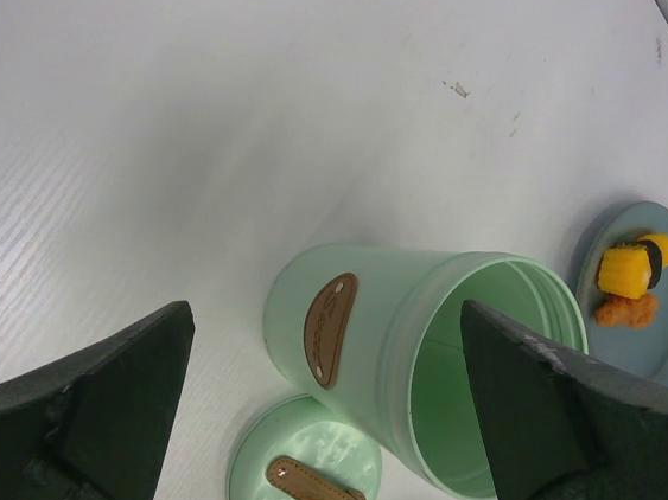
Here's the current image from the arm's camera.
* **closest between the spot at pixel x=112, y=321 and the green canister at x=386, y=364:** the green canister at x=386, y=364
